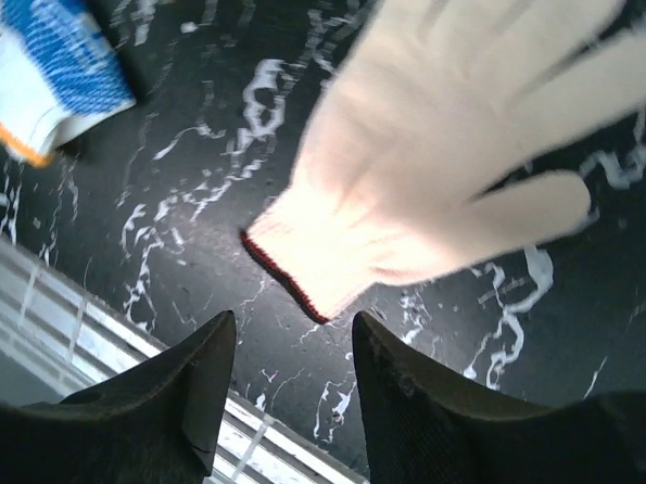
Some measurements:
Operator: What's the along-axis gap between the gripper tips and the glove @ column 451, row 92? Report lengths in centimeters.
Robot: 11.8
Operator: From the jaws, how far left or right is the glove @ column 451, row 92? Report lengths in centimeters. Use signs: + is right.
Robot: 7.6
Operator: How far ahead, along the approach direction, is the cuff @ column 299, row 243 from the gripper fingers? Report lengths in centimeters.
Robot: 8.7
